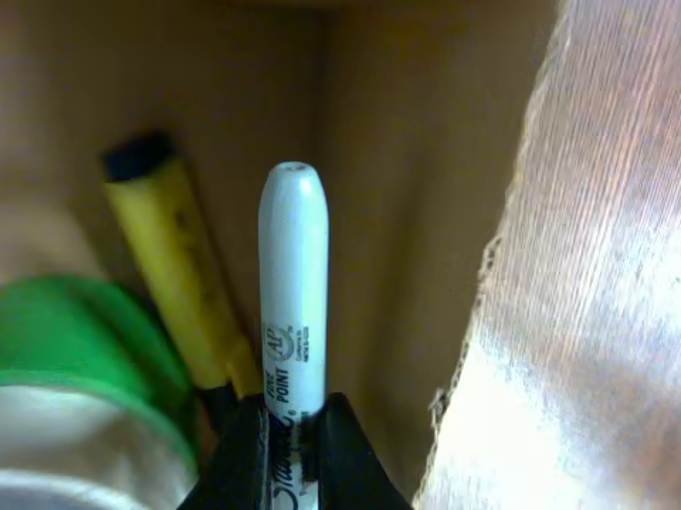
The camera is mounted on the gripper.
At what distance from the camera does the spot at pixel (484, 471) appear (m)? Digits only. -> 0.26
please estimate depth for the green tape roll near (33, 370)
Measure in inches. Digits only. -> 4
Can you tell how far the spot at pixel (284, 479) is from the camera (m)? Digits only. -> 0.09
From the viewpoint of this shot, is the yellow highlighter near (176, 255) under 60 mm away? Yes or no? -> No
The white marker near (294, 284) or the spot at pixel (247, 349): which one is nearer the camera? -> white marker near (294, 284)
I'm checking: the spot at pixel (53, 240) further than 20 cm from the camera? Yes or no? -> No
